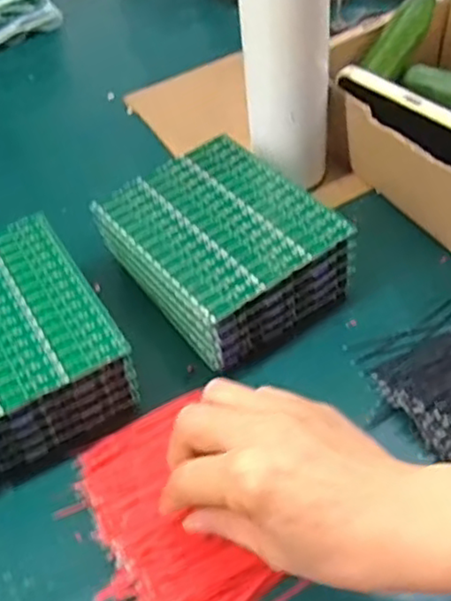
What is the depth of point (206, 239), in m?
0.469
